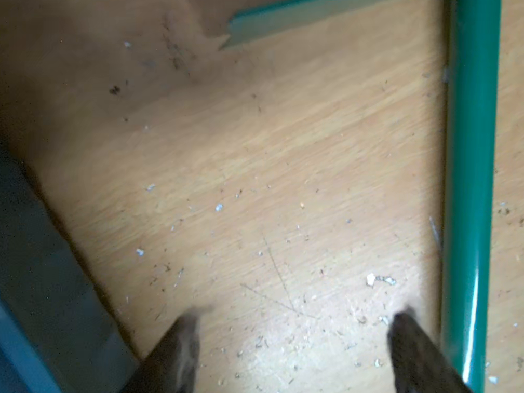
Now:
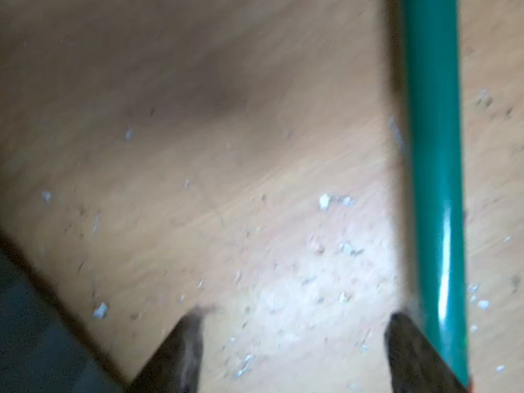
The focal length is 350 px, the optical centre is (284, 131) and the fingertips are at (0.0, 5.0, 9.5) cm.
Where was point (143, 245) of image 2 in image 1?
[214, 303]
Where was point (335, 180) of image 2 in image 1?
[382, 263]
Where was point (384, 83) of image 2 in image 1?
[428, 188]
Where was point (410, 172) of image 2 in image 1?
[444, 259]
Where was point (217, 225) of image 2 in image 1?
[280, 291]
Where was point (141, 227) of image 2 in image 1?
[215, 287]
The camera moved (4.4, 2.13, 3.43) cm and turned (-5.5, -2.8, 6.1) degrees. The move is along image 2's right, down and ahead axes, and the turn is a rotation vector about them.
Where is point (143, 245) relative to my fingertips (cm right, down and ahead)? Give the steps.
Match in image 1: (214, 303)
Lens distortion: small
Corrected for the turn = (214, 303) rotated by (5.5, 2.8, -6.1) degrees = (250, 267)
Disparity in x = 250 - 143 = 107 px
Pixels from centre = 250 - 284 = -34 px
Depth = (focal length * move right - pixels from centre * move ahead) / disparity = (350 * 4.4 - (-34) * 3.43) / 107 = (1540 - (-116.62)) / 107 = 1656.62 / 107 = 15.5 cm
Right of the camera ~ -6.3 cm
Down from the camera ~ 4.7 cm
Offset = (right, down, depth) - fingertips = (-6.3, 4.7, 15.5) - (0.0, 5.0, 9.5) = (-6.3, -0.3, 6.0) cm
Between the fingers? no
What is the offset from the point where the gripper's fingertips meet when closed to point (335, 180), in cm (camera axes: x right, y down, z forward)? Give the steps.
Match in image 1: (382, 263)
Lens distortion: small
Corrected for the turn = (382, 263) rotated by (5.5, 2.8, -6.1) degrees = (409, 216)
Disparity in x = 409 - 335 = 74 px
Pixels from centre = 409 - 284 = 125 px
Depth = (focal length * move right - pixels from centre * move ahead) / disparity = (350 * 4.4 - 125 * 3.43) / 74 = (1540 - 428.75) / 74 = 1111.25 / 74 = 15.0 cm
Right of the camera = (x - centre x) * depth / focal length = (335 - 284) * 15.0 / 350 = 2.2 cm
Down from the camera = (y - centre y) * depth / focal length = (180 - 131) * 15.0 / 350 = 2.1 cm
Offset = (right, down, depth) - fingertips = (2.2, 2.1, 15.0) - (0.0, 5.0, 9.5) = (2.2, -2.9, 5.5) cm
Between the fingers? no
